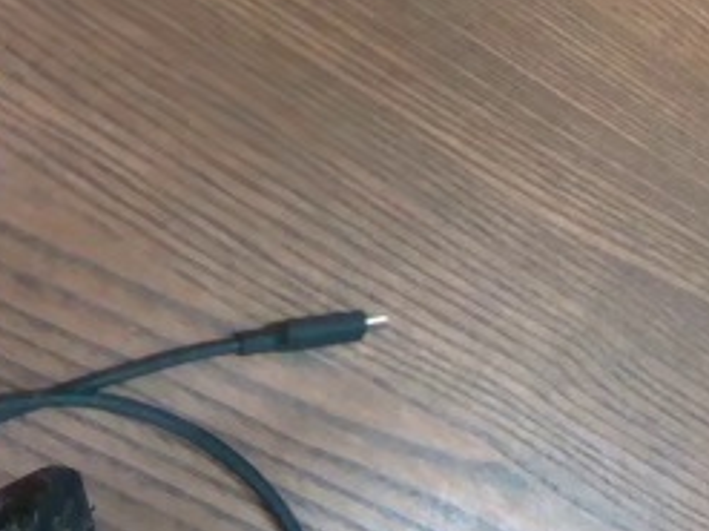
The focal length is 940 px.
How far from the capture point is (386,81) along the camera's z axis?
1.019 feet

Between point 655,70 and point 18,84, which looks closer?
point 18,84

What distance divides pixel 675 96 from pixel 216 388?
0.648 ft

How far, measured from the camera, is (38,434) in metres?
0.258

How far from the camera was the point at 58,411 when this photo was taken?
261mm

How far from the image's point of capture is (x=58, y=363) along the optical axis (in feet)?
0.865

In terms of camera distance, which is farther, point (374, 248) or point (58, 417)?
point (374, 248)

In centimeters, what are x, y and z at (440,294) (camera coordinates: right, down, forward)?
(2.7, 0.9, 29.3)

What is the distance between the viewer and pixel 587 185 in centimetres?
31.7

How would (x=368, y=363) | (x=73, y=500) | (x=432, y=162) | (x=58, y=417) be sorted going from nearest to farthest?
(x=73, y=500) < (x=58, y=417) < (x=368, y=363) < (x=432, y=162)

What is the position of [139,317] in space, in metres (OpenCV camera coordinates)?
(-0.056, 0.013, 0.271)

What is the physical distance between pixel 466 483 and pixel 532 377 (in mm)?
39

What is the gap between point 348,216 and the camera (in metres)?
0.294

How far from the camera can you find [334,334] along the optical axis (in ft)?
0.917

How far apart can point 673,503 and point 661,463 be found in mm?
13

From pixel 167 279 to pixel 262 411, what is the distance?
0.148 feet

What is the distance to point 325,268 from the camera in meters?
0.287

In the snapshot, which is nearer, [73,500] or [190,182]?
[73,500]

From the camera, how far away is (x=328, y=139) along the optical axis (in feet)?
0.982

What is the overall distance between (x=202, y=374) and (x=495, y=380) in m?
0.085

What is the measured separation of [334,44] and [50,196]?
0.097 metres

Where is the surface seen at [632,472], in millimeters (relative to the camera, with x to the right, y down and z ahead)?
(88, 66, 291)

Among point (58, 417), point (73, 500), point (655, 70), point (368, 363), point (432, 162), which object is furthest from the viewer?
point (655, 70)
